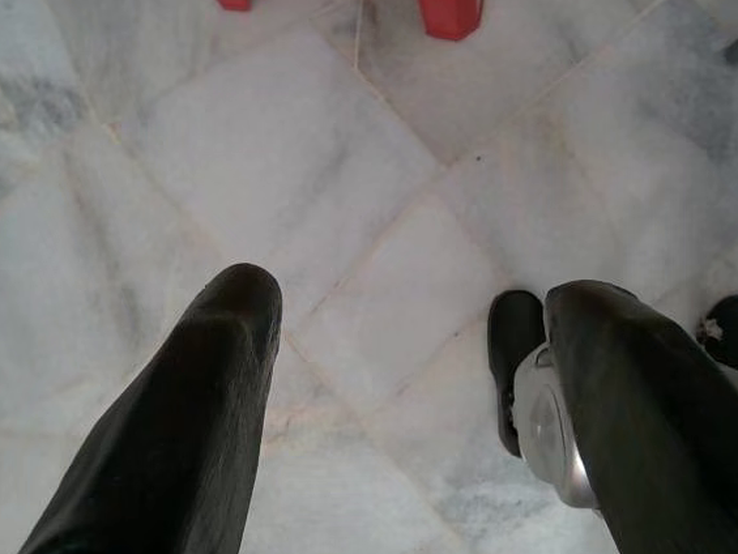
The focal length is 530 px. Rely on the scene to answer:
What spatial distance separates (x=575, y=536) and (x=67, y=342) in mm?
684

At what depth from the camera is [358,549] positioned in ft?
2.143

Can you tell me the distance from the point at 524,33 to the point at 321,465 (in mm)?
574

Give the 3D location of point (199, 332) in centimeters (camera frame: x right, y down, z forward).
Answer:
(-2.3, 0.8, 7.3)

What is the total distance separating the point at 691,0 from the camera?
1.911 feet

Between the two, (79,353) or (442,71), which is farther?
(79,353)

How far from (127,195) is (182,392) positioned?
0.701m

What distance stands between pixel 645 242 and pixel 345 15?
17.58 inches

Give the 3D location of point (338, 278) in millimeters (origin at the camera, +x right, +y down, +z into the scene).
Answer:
(-38, 2, 649)

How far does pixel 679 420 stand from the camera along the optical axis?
0.062 m

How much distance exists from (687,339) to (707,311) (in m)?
0.622

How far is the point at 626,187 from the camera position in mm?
600

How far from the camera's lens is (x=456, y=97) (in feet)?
2.041

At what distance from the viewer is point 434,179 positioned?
62.9 cm

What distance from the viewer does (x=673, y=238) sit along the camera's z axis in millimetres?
595

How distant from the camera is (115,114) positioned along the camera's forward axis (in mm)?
689

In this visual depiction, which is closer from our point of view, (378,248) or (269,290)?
(269,290)

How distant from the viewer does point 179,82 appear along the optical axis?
26.51 inches

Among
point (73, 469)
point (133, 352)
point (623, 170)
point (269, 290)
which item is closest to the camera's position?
point (73, 469)

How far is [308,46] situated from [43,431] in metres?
0.620

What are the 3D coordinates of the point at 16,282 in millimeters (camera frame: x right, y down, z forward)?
(-481, 8, 720)

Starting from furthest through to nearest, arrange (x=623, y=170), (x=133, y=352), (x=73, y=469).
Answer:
1. (x=133, y=352)
2. (x=623, y=170)
3. (x=73, y=469)

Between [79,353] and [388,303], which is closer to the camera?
[388,303]
